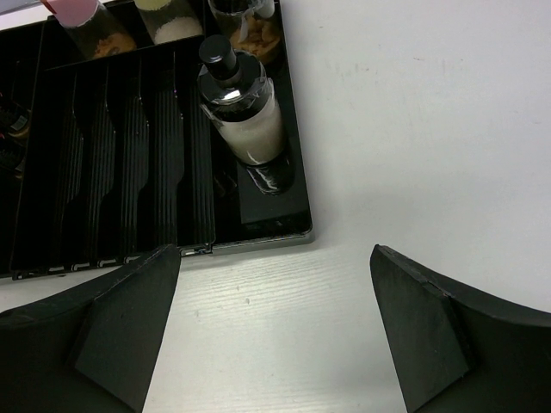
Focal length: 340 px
Query: What is the distance between the camera and pixel (258, 389)? Reply in plain English.
Result: The distance from the camera to pixel (258, 389) is 12.0 inches.
Query: Is pixel (439, 93) located more distant from the camera compared to pixel (259, 387)? Answer yes or no.
Result: Yes
Query: Pixel (308, 56) is how far from the camera? Reply in plain English.
Result: Pixel (308, 56) is at a depth of 15.9 inches.
Query: Which is closer: pixel (13, 205), pixel (411, 152)? Reply in plain English.
Result: From the camera's viewpoint, the closer of pixel (13, 205) and pixel (411, 152) is pixel (411, 152).
Query: how far away is pixel (273, 329) from the camera in this shot
Reply in plain English.
Result: Looking through the camera, pixel (273, 329) is about 12.5 inches away.
